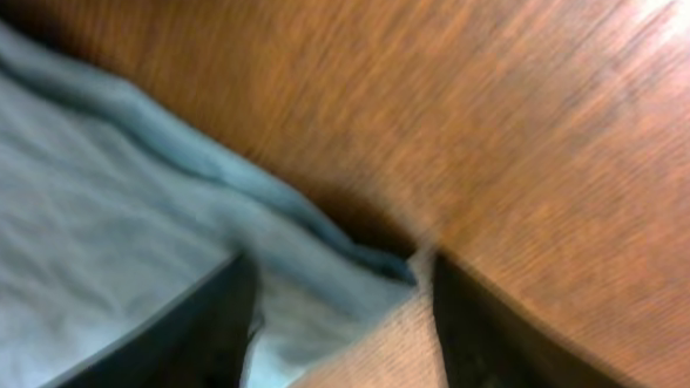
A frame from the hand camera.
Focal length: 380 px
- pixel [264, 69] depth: 7 cm
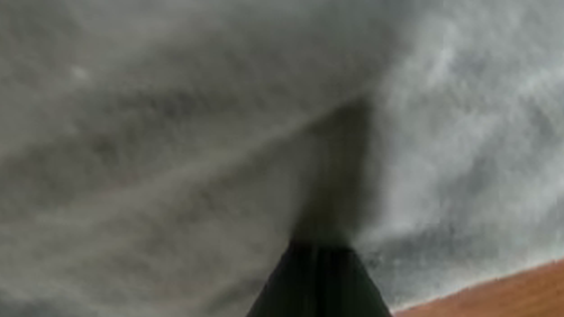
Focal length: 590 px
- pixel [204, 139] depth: 9 cm
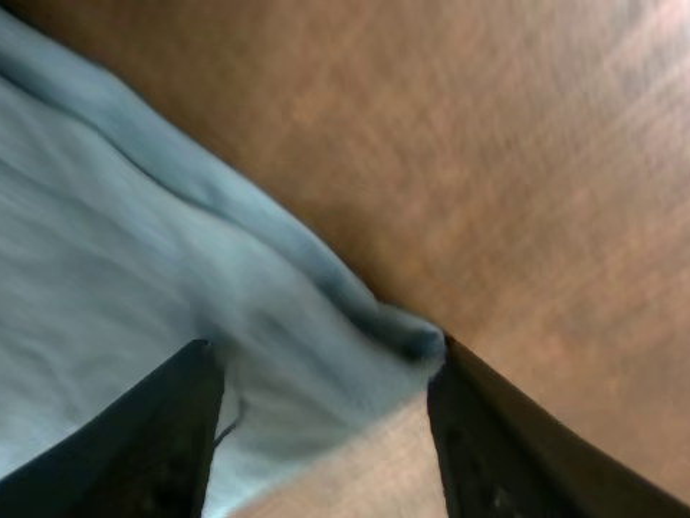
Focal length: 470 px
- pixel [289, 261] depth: 8 cm
